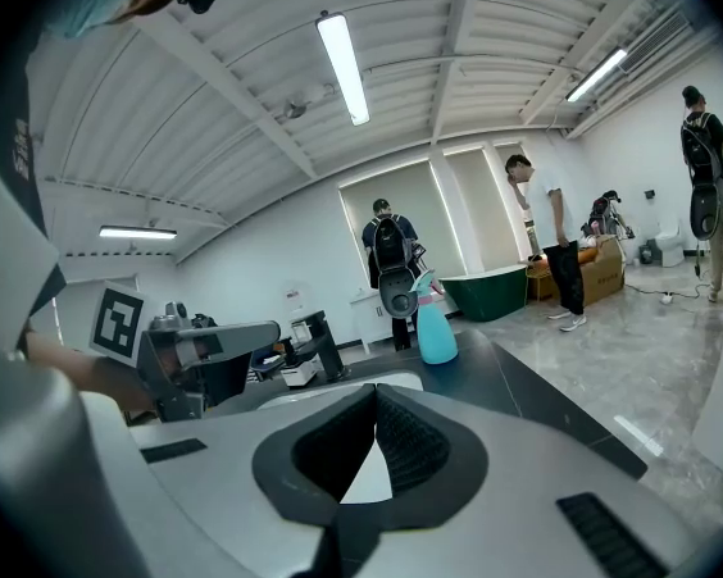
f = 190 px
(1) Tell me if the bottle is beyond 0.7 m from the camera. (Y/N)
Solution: N
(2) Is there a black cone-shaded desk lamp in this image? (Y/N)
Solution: N
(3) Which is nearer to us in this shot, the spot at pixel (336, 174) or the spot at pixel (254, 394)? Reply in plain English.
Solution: Of the spot at pixel (336, 174) and the spot at pixel (254, 394), the camera is closer to the spot at pixel (254, 394).
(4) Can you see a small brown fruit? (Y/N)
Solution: N
